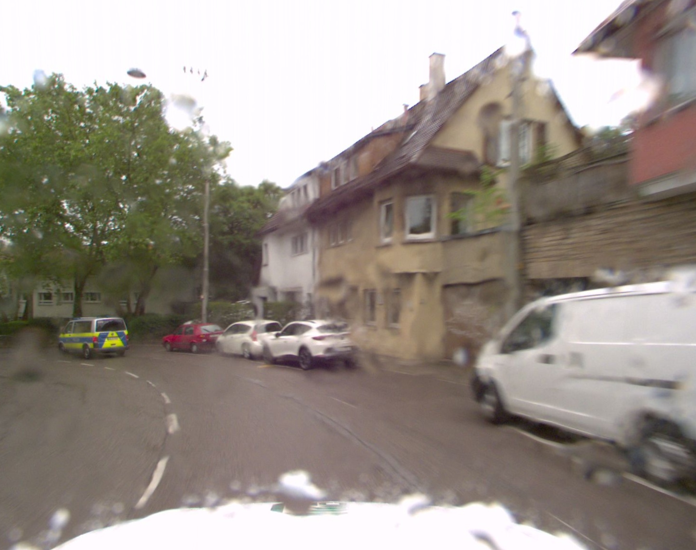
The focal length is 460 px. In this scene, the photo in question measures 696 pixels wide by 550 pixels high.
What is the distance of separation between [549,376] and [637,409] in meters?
1.10

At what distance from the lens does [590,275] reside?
1031cm

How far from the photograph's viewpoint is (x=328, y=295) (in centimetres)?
2187

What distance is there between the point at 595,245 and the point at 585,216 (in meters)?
0.66

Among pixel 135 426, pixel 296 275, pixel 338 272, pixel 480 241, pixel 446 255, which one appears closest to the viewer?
pixel 135 426

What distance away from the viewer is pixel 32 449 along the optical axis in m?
5.73

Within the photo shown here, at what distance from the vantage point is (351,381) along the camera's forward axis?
11274mm

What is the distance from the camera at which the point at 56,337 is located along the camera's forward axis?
97.5 ft

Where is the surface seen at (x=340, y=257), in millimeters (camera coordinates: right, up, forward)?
(-438, 699, 20176)

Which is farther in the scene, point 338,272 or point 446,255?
point 338,272

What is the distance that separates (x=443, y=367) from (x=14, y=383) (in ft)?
43.9

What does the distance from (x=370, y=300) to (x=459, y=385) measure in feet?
27.5

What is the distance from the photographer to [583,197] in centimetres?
1078

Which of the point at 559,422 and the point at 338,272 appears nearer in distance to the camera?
the point at 559,422

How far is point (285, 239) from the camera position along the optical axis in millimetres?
26618

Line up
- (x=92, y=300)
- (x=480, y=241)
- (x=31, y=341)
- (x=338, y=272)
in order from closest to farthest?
1. (x=480, y=241)
2. (x=338, y=272)
3. (x=31, y=341)
4. (x=92, y=300)

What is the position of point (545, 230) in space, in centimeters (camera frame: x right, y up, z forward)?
(444, 95, 1134)

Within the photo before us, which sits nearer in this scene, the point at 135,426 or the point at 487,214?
the point at 135,426

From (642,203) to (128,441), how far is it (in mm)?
9733

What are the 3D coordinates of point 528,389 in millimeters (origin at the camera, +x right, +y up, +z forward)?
(2233, -1430, 5971)

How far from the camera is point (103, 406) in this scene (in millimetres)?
8885

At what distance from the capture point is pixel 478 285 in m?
13.3

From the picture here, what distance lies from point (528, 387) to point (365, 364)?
347 inches
